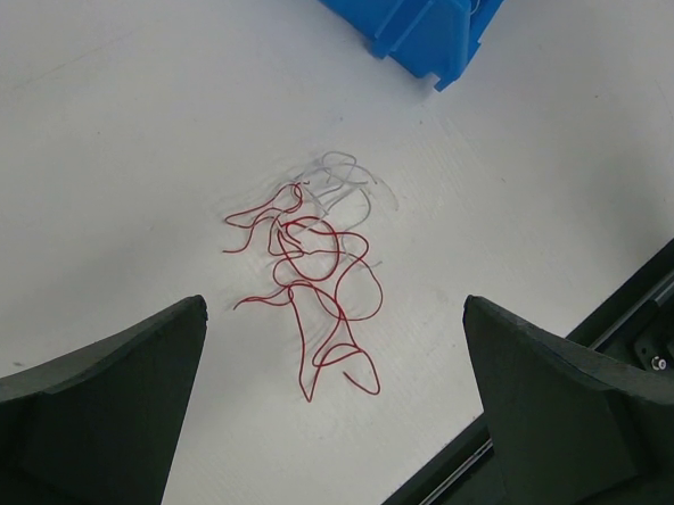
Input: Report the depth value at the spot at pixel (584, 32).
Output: Around 19in.
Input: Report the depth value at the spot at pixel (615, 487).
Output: Around 3in.
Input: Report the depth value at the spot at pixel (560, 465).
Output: Around 3in.
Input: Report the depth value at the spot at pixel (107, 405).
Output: Around 3in.
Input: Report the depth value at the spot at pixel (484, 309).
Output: Around 5in.
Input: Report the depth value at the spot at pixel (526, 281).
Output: Around 17in.
